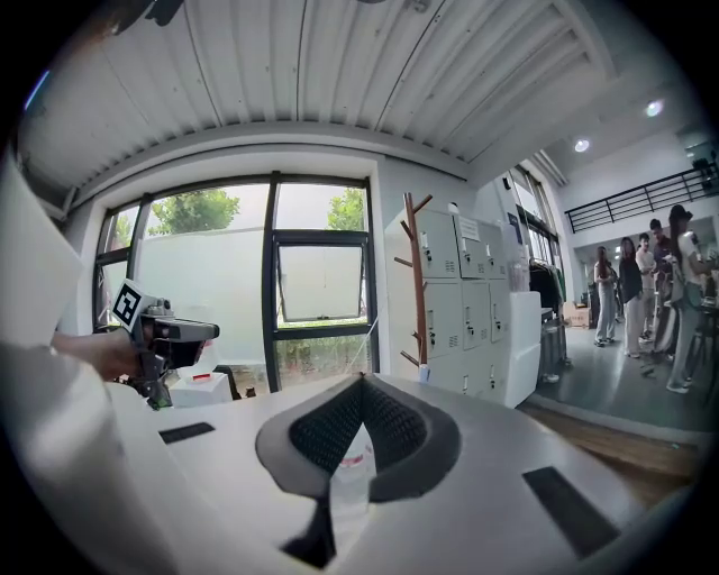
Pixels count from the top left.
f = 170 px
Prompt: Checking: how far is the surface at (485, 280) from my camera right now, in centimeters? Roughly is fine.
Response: Approx. 106 cm

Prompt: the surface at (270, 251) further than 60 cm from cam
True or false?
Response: True

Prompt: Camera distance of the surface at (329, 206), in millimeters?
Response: Approx. 1662 mm

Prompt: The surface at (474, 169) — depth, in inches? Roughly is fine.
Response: Approx. 66 in

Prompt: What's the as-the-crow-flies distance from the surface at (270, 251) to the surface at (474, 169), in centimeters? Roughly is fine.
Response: Approx. 257 cm

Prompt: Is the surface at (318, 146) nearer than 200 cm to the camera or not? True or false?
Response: True

